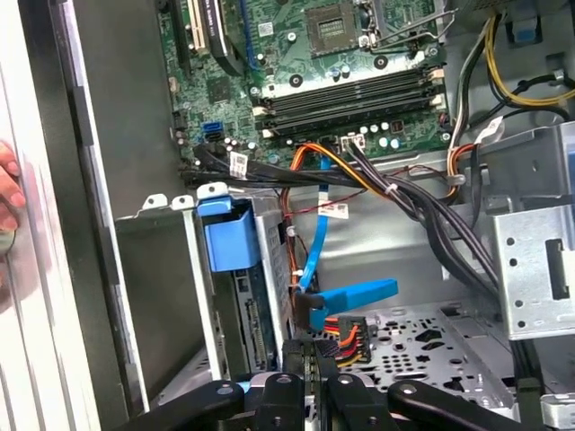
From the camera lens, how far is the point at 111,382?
19.1 cm

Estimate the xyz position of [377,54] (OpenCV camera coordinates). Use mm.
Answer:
(81, -144, 309)

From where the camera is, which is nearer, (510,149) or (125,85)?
(510,149)

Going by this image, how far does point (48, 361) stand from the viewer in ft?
1.32

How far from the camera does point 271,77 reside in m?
0.32

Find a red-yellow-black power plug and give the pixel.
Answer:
(343, 337)

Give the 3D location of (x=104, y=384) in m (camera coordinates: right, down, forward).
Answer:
(-0.098, 0.090, 0.192)

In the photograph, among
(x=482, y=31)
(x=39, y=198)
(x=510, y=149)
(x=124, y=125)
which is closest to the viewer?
(x=510, y=149)

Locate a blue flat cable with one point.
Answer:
(315, 242)

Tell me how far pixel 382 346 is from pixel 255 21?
0.30 meters

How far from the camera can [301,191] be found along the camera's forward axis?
33.0 centimetres

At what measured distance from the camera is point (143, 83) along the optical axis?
0.943 ft

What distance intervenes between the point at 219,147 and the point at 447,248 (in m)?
0.20

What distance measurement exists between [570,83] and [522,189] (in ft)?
0.54

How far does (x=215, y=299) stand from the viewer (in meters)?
0.20

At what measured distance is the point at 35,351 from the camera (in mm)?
405

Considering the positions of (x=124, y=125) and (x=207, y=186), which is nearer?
(x=207, y=186)

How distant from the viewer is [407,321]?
322 mm

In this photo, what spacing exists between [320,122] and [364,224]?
10.5cm
